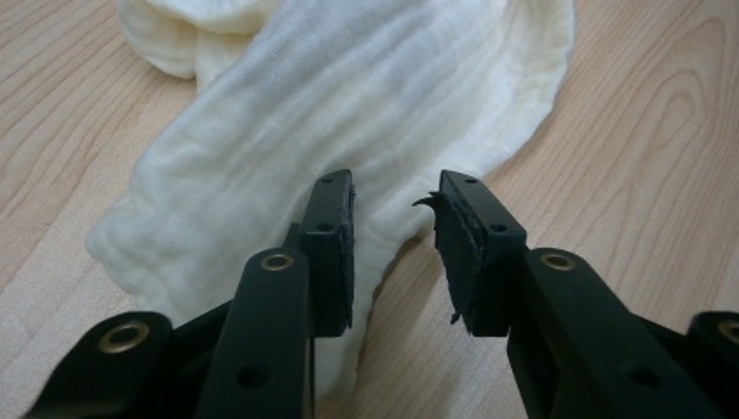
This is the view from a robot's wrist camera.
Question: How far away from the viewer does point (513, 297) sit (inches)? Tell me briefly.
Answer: Estimated at 2.9 inches.

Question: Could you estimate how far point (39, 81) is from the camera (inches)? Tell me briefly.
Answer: 4.6 inches from the camera.

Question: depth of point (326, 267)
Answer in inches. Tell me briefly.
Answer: Looks like 2.9 inches.

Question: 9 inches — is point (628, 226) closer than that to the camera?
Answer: yes

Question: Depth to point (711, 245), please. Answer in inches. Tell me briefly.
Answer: Somewhere near 4.9 inches.

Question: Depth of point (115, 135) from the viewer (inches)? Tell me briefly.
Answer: Around 4.5 inches.

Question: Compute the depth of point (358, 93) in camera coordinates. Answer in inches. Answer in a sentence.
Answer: I'd say 3.8 inches.

